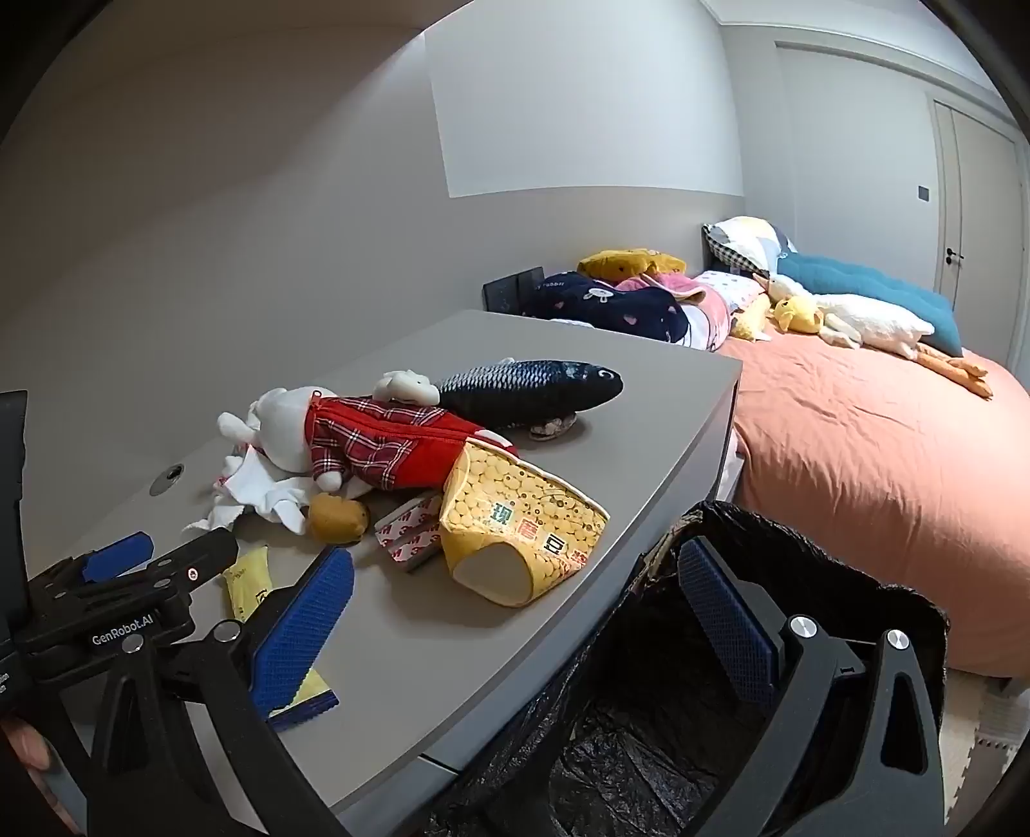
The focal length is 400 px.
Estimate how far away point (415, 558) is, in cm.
23.5
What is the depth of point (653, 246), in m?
1.203
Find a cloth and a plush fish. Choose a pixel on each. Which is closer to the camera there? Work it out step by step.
Cloth: pixel (845, 481), depth ≈ 61.5 cm
Plush fish: pixel (541, 396), depth ≈ 31.9 cm
Depths: 31.9 < 61.5
Answer: plush fish
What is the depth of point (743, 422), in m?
0.782
